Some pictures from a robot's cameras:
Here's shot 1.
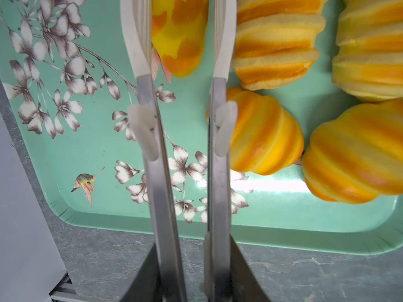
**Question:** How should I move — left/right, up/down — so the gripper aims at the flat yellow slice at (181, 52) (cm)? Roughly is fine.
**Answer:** 1 centimetre left, then 9 centimetres up

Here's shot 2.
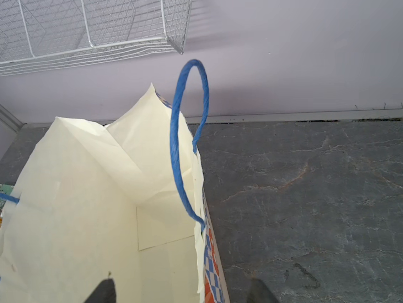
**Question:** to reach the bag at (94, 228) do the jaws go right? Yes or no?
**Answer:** no

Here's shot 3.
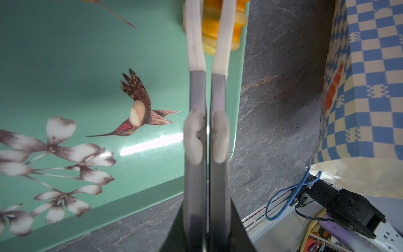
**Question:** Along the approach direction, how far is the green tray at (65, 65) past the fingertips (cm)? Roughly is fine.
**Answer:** 5 centimetres

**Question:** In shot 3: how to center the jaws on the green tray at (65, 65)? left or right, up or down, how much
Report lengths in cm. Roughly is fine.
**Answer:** 10 centimetres left, then 8 centimetres up

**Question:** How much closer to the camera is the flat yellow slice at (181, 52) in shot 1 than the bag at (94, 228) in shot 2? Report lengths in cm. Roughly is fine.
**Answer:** 22 centimetres

